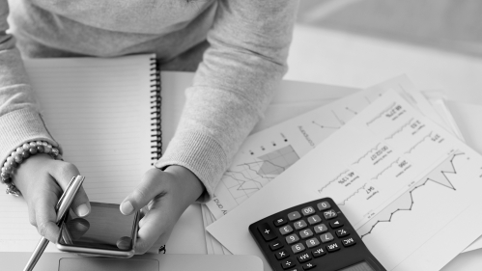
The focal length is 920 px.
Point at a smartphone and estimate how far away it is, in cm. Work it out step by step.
Location: (99, 231)
Endpoints: (58, 235), (136, 230)
Apparent span = √((136 − 58)² + (235 − 230)²) = 78 px
Real span ≈ 7.1 cm
Distance = focal length × real span ÷ apparent span = 920 × 7.1 ÷ 78 = 83.7 cm
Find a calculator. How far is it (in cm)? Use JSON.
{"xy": [320, 257], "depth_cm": 88.3}
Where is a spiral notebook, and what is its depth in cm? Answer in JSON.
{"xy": [86, 138], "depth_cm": 95.5}
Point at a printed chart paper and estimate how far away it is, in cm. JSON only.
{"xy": [387, 201], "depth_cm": 93.1}
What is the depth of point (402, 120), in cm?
98.6
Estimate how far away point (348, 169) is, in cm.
95.3
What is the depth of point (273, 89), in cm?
99.0
